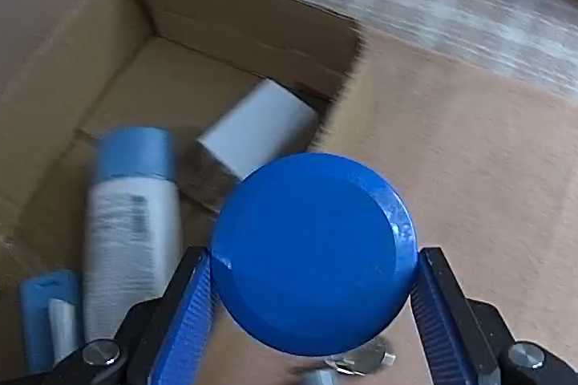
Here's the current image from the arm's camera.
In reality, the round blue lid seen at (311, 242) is 0.048 m wide.
